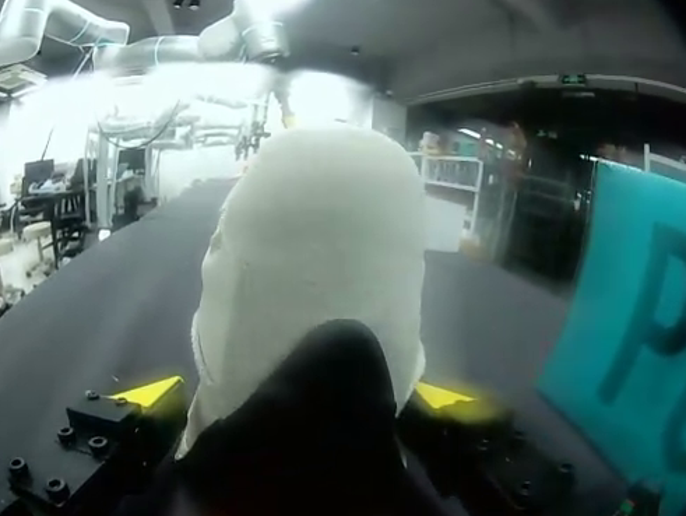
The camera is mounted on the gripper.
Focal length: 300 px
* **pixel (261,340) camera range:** 6.4 cm
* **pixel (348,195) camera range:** 6.1 cm
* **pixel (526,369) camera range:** 18.5 cm
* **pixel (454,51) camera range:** 310.6 cm
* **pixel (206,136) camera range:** 259.0 cm
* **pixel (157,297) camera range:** 21.2 cm
